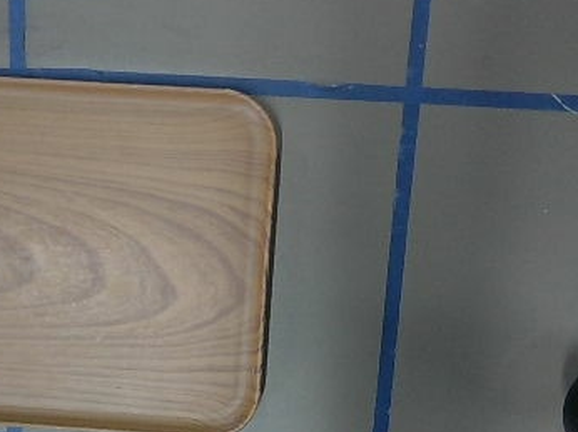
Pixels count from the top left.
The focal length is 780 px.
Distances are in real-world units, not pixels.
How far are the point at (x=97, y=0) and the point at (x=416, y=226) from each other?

approx 238 millimetres

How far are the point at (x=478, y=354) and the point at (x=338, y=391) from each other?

approx 92 millimetres

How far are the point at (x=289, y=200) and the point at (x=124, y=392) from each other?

approx 164 millimetres

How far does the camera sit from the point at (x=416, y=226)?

The point at (x=416, y=226) sits about 494 millimetres away.

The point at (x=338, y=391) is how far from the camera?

503 millimetres.

